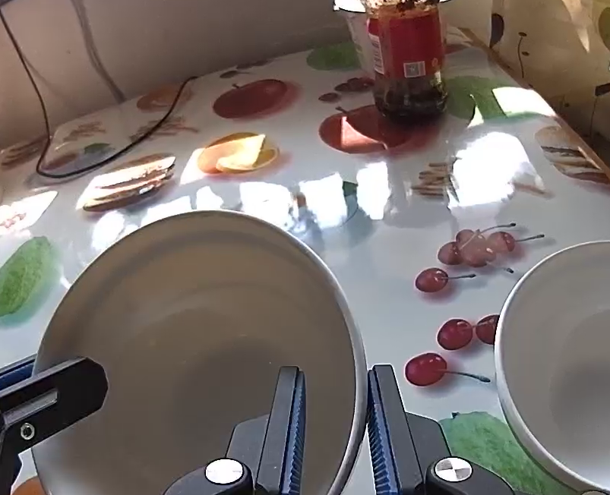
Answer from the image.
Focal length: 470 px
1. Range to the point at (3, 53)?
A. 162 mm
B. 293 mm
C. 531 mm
C. 531 mm
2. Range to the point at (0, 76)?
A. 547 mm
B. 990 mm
A. 547 mm
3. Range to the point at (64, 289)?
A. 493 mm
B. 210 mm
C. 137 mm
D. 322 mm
D. 322 mm
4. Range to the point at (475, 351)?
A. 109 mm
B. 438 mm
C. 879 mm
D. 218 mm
D. 218 mm
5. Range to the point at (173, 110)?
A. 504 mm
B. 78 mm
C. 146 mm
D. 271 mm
A. 504 mm
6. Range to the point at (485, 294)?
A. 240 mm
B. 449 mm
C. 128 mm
A. 240 mm
